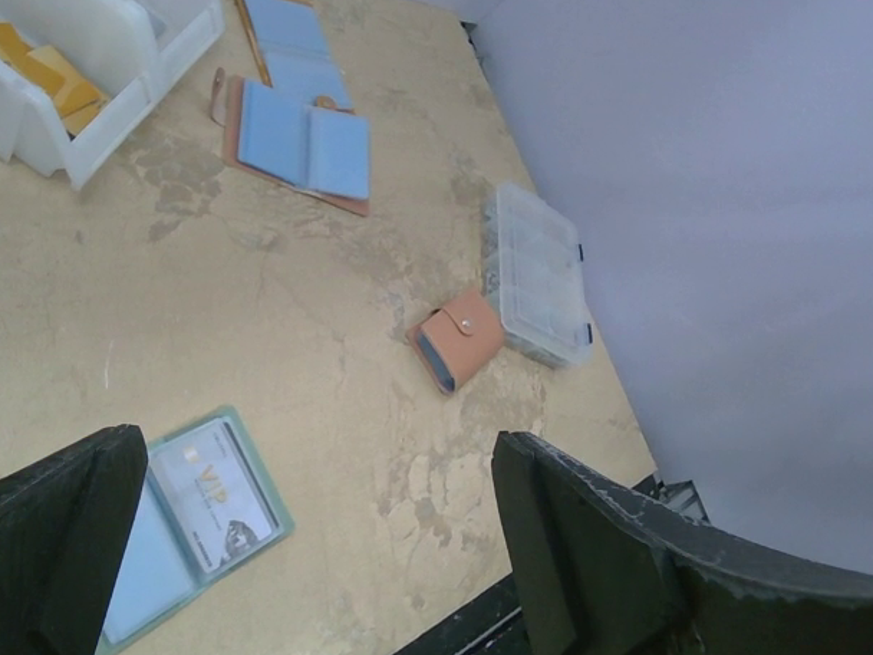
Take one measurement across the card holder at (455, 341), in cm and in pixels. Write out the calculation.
Actual size ≈ 7.2 cm
Opposite edges: (438, 308), (480, 367)
Size in the image = √((480 - 438)² + (367 - 308)²) = 72 px
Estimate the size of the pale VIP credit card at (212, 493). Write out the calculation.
Actual size ≈ 9.2 cm
Opposite edges: (184, 434), (242, 556)
Size in the image = √((242 - 184)² + (556 - 434)²) = 135 px
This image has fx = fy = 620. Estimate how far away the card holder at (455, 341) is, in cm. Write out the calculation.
Distance = focal length × actual size / size in the image = 620 × 7.2 / 72 = 62.0 cm
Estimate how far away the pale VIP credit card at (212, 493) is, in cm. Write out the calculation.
Distance = focal length × actual size / size in the image = 620 × 9.2 / 135 = 42.3 cm
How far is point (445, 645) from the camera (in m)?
0.514
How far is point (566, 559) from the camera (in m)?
0.100
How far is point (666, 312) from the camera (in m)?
0.799
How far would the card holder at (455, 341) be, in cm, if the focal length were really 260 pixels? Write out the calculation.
Distance = focal length × actual size / size in the image = 260 × 7.2 / 72 = 26.0 cm
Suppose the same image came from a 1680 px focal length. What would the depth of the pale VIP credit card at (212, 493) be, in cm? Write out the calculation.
Distance = focal length × actual size / size in the image = 1680 × 9.2 / 135 = 114.5 cm
